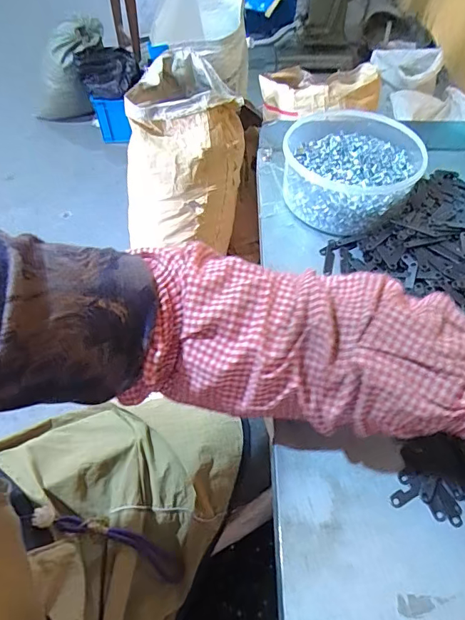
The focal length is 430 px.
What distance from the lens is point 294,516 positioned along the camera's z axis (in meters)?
0.301

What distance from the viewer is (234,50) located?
1344 millimetres

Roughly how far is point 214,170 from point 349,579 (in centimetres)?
105.6

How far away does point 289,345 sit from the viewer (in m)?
0.268

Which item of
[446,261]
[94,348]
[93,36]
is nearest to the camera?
[94,348]

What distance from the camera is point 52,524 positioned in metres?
0.407

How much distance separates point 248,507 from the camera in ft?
1.880

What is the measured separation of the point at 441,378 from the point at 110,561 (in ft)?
1.177

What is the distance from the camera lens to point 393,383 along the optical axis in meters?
0.244

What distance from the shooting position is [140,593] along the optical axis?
0.452 metres

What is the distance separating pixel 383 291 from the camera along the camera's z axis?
11.37 inches

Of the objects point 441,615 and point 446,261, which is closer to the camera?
point 441,615

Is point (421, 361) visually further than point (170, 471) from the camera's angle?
No

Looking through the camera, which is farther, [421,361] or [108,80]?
[108,80]

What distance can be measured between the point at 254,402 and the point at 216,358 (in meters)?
0.041

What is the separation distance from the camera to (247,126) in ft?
4.856

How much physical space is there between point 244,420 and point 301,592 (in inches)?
9.61

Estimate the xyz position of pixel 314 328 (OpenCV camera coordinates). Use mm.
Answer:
(50, 11, 268)

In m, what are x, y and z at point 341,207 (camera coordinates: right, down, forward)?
(0.115, -0.108, 0.457)

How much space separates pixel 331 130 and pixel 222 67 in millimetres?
1017

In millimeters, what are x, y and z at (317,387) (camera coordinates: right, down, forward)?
(55, 50, 279)

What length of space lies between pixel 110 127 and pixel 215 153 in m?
1.186

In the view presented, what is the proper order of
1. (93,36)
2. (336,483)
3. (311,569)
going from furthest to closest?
(93,36), (336,483), (311,569)
